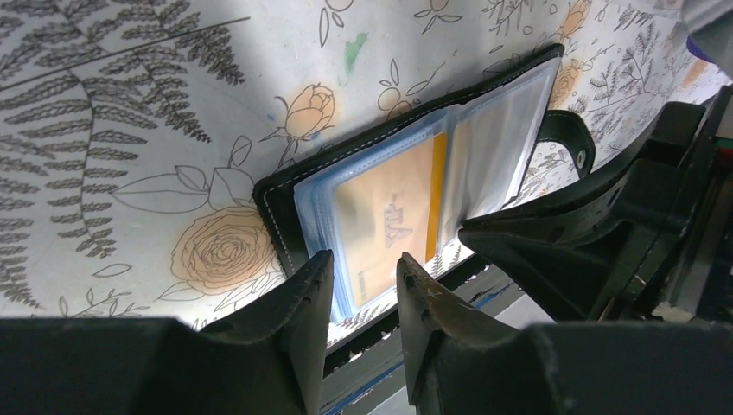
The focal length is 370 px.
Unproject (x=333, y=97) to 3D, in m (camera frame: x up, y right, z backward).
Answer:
(0.037, -0.011, -0.121)

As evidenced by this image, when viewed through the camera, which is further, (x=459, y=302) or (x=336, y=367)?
(x=336, y=367)

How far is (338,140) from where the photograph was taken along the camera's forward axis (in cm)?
13.3

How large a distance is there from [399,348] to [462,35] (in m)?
0.234

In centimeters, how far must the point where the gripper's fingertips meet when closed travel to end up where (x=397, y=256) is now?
4.1

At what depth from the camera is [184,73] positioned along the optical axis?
0.092 meters

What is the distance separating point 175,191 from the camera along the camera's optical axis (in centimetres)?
10.8

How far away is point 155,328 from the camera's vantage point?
0.110ft

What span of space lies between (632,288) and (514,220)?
63mm

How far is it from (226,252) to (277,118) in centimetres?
5.3

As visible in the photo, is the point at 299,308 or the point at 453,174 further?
the point at 453,174

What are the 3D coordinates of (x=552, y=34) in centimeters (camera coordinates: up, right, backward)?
(8.2, 8.5, -17.0)

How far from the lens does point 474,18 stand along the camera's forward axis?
137 mm

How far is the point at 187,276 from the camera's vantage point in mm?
130

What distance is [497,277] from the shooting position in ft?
1.089

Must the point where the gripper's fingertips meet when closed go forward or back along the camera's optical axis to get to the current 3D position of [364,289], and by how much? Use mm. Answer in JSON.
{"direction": "forward", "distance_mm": 36}

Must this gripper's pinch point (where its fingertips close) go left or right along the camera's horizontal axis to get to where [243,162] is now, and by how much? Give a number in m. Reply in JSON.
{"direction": "left", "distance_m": 0.037}

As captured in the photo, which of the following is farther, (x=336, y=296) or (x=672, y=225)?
(x=336, y=296)

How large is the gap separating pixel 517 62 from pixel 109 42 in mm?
155

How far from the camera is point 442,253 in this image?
0.238 m

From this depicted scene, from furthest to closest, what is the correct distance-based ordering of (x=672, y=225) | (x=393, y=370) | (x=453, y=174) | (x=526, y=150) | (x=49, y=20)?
(x=393, y=370), (x=526, y=150), (x=453, y=174), (x=672, y=225), (x=49, y=20)

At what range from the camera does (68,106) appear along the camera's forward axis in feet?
0.270

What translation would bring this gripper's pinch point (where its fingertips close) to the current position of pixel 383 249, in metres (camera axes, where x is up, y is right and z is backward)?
(0.001, 0.009, -0.027)

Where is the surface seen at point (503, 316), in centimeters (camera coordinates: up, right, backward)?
(-12.0, 15.4, -42.2)

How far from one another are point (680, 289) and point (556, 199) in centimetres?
7.5

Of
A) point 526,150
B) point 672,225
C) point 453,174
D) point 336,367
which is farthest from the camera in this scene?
point 336,367

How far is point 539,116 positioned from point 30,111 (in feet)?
0.664
